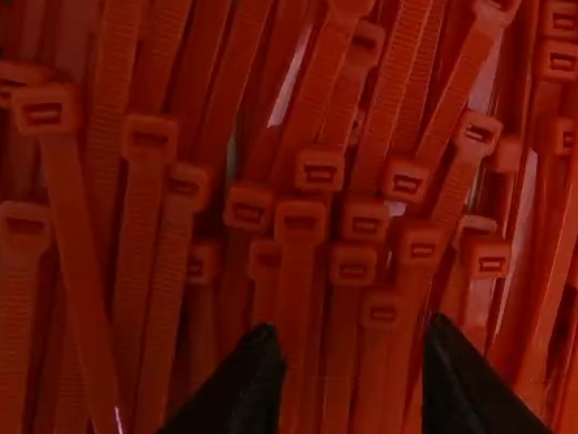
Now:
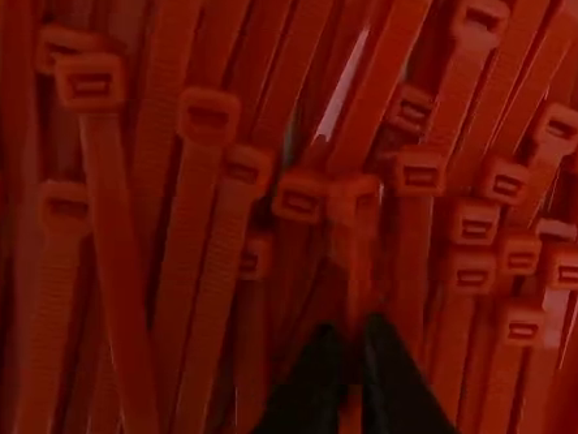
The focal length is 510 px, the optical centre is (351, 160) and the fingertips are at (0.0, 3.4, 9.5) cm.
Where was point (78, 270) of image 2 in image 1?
[39, 281]
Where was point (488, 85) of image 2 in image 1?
[412, 99]
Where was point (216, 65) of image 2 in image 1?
[157, 91]
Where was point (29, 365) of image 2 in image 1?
out of view
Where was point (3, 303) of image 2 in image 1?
out of view
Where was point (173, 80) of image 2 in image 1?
[117, 106]
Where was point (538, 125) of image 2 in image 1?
[458, 131]
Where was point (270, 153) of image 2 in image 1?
[209, 169]
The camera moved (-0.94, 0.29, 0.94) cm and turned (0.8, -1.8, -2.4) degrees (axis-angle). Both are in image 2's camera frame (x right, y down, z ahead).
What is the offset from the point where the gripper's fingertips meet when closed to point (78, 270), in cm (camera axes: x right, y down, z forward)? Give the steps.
Match in image 1: (39, 281)
Lens distortion: small
With the camera's turn undone = (39, 281) rotated by (-0.8, 1.8, 2.4) degrees = (55, 274)
Disparity in x = 55 - 78 = -23 px
Pixels from centre = 55 - 351 = -296 px
Depth = (focal length * move right - pixels from centre * move ahead) / disparity = (510 * (-0.94) - (-296) * 0.94) / (-23) = (-479.4 - (-278.24)) / (-23) = -201.16 / (-23) = 8.7 cm
Right of the camera = (x - centre x) * depth / focal length = (78 - 351) * 8.7 / 510 = -4.7 cm
Down from the camera = (y - centre y) * depth / focal length = (270 - 160) * 8.7 / 510 = 1.9 cm
Offset = (right, down, depth) - fingertips = (-4.7, 1.9, 8.7) - (0.0, 3.4, 9.5) = (-4.7, -1.5, -0.8) cm
Between the fingers? maybe
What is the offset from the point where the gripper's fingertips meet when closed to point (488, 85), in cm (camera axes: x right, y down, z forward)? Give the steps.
Match in image 1: (412, 99)
Lens distortion: small
With the camera's turn undone = (412, 99) rotated by (-0.8, 1.8, 2.4) degrees = (431, 109)
Disparity in x = 431 - 488 = -57 px
Pixels from centre = 431 - 351 = 80 px
Depth = (focal length * move right - pixels from centre * move ahead) / disparity = (510 * (-0.94) - 80 * 0.94) / (-57) = (-479.4 - 75.2) / (-57) = -554.6 / (-57) = 9.7 cm
Right of the camera = (x - centre x) * depth / focal length = (488 - 351) * 9.7 / 510 = 2.6 cm
Down from the camera = (y - centre y) * depth / focal length = (85 - 160) * 9.7 / 510 = -1.4 cm
Offset = (right, down, depth) - fingertips = (2.6, -1.4, 9.7) - (0.0, 3.4, 9.5) = (2.6, -4.8, 0.2) cm
Between the fingers? no
